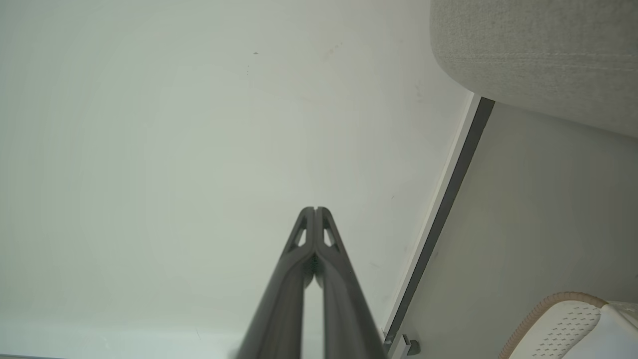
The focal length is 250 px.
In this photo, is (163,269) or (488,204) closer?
(488,204)

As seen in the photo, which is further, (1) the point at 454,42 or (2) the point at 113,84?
(2) the point at 113,84

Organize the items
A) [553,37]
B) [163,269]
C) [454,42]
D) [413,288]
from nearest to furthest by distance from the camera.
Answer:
[553,37], [454,42], [163,269], [413,288]

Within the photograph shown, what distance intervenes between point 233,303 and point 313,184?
22.76 inches

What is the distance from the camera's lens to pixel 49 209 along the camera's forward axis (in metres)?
0.657

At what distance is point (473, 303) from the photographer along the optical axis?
0.654 m

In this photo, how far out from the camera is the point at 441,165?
2.291 ft

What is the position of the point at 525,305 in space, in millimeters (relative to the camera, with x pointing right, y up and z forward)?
(444, -229, 506)

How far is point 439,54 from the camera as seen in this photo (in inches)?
12.56

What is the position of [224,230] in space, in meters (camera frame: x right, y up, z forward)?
(-0.291, -0.096, 0.751)

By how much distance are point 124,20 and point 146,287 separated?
2.603 feet

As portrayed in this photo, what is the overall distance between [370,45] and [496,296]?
0.662 metres

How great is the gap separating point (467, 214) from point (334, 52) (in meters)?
0.563

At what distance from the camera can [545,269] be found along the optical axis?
18.46 inches

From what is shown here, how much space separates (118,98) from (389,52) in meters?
0.625

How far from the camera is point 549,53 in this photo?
0.170 meters

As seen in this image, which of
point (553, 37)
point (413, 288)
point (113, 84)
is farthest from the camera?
point (413, 288)

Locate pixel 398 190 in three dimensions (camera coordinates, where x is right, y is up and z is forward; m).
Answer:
(0.236, 0.026, 0.726)

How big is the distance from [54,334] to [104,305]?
1.088 ft

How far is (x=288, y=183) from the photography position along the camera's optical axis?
688mm

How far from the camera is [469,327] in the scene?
663 mm

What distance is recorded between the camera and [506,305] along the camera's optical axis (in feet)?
1.811
